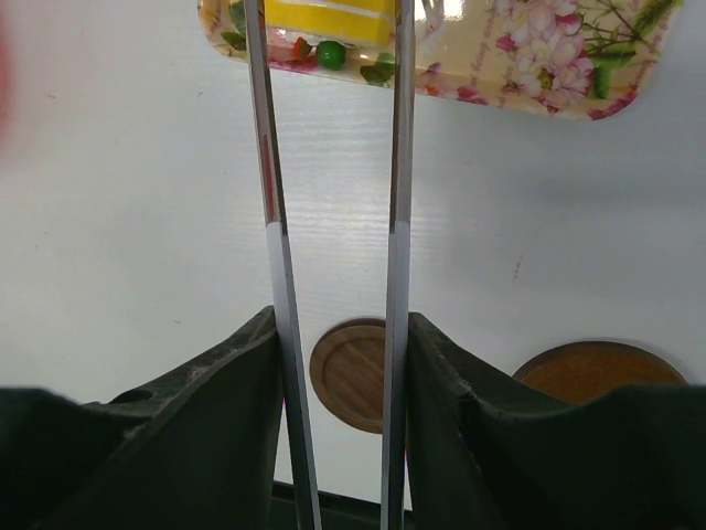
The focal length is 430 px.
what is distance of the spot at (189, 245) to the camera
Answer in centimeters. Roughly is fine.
29 centimeters
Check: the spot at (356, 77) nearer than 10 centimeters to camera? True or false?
false
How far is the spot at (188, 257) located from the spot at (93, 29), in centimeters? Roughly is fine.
15 centimeters
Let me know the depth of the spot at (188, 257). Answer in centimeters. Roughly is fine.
30 centimeters
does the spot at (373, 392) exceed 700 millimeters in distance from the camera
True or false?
false
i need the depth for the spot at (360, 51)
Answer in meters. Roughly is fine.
0.21 meters
